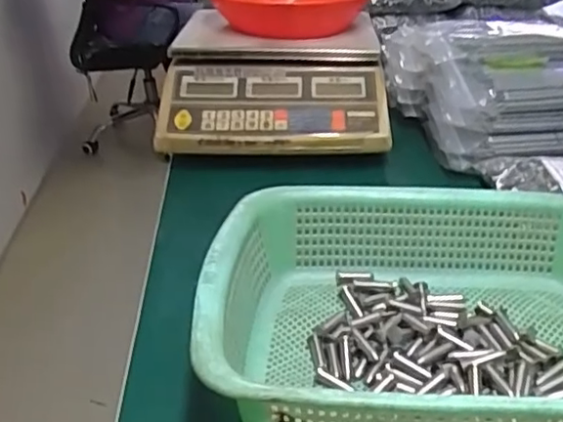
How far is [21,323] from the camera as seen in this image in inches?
71.08

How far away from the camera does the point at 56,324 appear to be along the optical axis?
182.4cm

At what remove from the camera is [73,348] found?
180.5 centimetres

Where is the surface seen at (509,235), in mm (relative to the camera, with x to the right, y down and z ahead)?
(181, 20, 470)

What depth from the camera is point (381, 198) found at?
0.473 meters

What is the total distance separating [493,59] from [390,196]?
293mm

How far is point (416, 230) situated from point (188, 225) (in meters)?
0.222

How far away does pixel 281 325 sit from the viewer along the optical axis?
17.38 inches

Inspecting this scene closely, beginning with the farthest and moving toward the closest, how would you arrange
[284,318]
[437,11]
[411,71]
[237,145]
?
[437,11]
[411,71]
[237,145]
[284,318]

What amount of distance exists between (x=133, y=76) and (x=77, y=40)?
0.786ft

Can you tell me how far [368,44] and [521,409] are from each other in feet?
1.720

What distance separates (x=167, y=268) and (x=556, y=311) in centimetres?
31.3

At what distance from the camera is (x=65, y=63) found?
83.98 inches

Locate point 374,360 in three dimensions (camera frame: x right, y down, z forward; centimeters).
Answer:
(6.3, 10.0, 40.5)

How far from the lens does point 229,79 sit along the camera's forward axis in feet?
2.285

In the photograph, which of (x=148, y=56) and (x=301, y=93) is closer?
(x=301, y=93)

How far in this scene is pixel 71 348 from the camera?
1806mm

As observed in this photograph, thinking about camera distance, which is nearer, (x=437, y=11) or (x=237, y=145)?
(x=237, y=145)

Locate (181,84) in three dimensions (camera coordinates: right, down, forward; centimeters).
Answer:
(-11.1, -14.3, 70.2)

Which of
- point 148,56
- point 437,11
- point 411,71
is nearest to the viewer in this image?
point 411,71

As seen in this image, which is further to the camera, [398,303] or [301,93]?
[301,93]

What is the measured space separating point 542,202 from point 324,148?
0.268 m

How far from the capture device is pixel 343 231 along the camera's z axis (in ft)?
1.573
